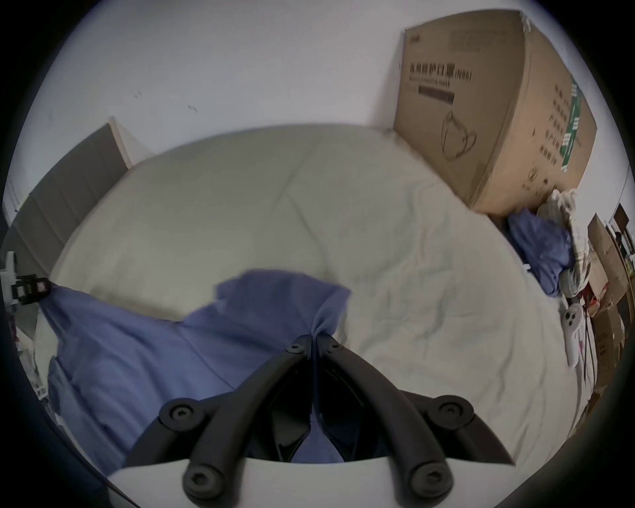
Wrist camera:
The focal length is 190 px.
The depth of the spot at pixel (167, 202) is 13in.
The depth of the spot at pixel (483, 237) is 10in.
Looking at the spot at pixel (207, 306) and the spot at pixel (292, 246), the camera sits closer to the spot at pixel (207, 306).
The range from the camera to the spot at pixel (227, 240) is 10in.
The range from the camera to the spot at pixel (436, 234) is 10in.
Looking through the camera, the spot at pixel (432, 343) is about 6in away.
